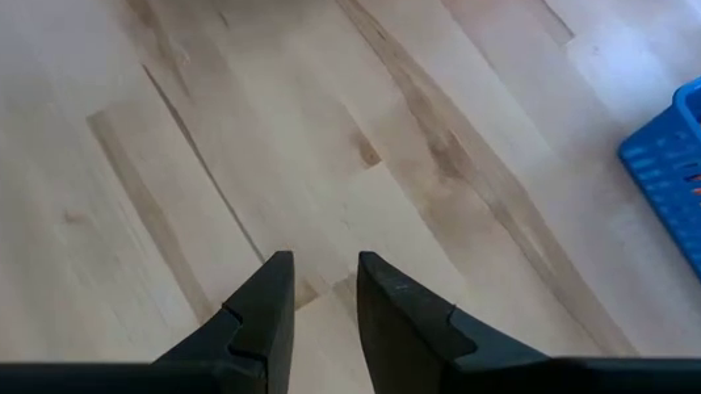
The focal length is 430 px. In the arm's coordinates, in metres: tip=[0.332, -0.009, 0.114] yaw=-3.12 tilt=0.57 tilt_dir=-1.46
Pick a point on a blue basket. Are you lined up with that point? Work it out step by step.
Blue basket: pixel (667, 154)
Where the gripper would land: (325, 286)
Offset right in the picture: about 0.169 m
Offset up in the picture: about 0.063 m
Picture right, in the arm's axes = (cos(yaw), sin(yaw)) = (cos(-3.12), sin(-3.12)) = (-1.000, -0.022)
Picture up, in the arm's axes = (-sin(yaw), cos(yaw)) = (0.022, -1.000)
Move = offset right * picture right + offset up * picture up = 0.169 * (-1.000, -0.022) + 0.063 * (0.022, -1.000) = (-0.168, -0.067) m
Target = tip + move = (0.332, -0.009) + (-0.168, -0.067) = (0.164, -0.076) m
Distance to move = sqrt((-0.168)^2 + (-0.067)^2) = 0.181 m
Lined up (within 0.02 m)? 0.181 >= 0.02, so no
